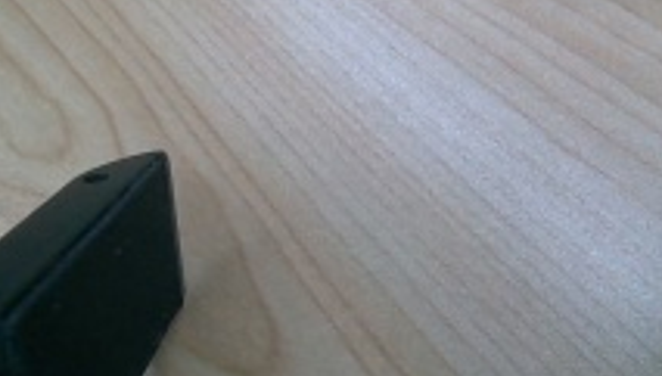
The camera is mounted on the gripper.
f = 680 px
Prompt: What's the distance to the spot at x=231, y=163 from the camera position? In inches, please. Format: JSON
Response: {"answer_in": 4.4}

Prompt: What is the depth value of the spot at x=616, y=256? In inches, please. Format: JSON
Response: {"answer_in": 3.9}

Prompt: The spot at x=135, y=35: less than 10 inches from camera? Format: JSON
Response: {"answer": true}

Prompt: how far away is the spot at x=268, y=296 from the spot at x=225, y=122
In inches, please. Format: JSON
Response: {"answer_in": 1.2}

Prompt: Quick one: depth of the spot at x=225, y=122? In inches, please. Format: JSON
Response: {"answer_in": 4.5}

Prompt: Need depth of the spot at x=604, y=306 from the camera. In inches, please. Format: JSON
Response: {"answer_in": 3.8}

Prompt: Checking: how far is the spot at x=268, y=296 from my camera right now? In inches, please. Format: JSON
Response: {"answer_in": 4.0}

